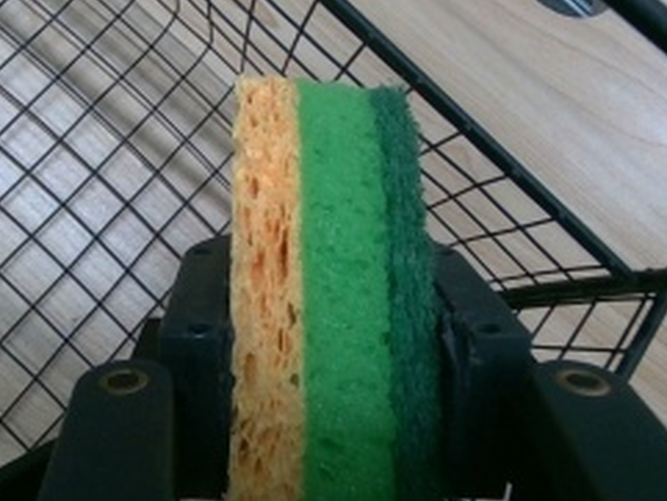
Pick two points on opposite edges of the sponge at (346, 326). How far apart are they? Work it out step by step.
True span ≈ 2.5 cm
Edge pixels: (233, 326), (433, 326)
Span in pixels = 433 - 233 = 200 px
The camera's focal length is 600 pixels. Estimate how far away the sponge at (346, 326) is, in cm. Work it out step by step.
Depth = focal length · true span / span in pixels = 600 · 2.5 / 200 = 7.5 cm
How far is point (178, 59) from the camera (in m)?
0.184
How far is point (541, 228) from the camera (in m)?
0.201
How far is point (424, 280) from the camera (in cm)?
7.8
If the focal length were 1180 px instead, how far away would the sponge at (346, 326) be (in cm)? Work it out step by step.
Depth = focal length · true span / span in pixels = 1180 · 2.5 / 200 = 14.8 cm
